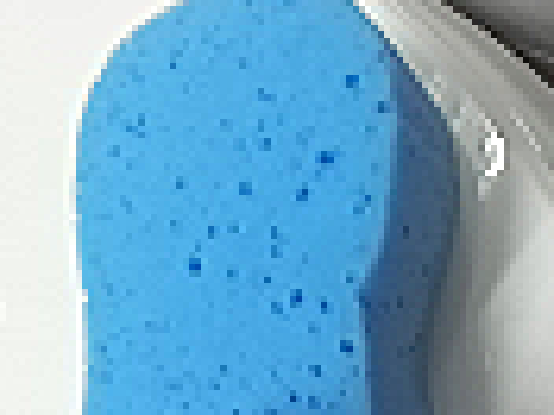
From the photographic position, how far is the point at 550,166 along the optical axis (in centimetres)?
17.6

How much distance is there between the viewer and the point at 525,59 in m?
0.32

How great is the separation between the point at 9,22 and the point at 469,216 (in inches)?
12.87

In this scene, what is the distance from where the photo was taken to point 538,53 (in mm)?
301

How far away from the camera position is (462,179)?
0.602ft

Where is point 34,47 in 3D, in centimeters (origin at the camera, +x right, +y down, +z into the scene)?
(-15.9, -10.5, 35.7)

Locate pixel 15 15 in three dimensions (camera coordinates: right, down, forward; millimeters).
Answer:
(-173, -127, 360)

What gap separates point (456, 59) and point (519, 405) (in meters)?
0.12

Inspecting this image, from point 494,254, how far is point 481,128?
0.04m

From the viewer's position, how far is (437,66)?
0.628ft

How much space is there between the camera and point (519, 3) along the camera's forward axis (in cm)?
26.1

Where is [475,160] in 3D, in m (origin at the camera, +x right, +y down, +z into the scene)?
(0.064, -0.015, 0.183)

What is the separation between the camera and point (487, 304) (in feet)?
0.57

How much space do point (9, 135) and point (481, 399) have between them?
0.33m

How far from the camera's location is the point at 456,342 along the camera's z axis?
178mm

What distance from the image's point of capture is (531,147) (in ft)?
0.58
